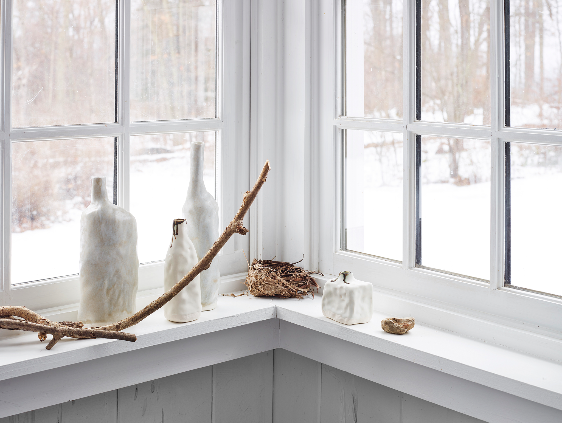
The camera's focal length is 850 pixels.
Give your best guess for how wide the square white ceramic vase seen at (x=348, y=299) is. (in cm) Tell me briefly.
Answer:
Something like 8 cm.
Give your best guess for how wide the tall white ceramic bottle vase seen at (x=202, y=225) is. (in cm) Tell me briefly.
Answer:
Something like 5 cm.
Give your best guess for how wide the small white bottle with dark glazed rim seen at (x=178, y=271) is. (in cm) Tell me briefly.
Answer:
Something like 6 cm.
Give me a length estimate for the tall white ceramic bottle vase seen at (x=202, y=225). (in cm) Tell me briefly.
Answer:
Looks like 31 cm.
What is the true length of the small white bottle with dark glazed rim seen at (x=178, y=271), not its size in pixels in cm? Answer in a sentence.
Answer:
It comes to about 18 cm.
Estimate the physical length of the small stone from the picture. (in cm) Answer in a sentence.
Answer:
It's 6 cm long.
